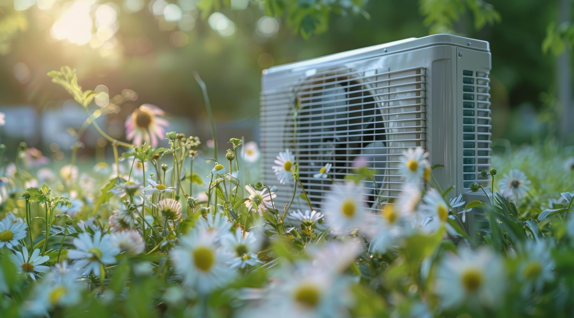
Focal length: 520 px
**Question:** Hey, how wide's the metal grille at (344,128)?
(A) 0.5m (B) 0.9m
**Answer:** A

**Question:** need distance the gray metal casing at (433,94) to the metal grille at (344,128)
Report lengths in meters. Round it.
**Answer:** 0.4m

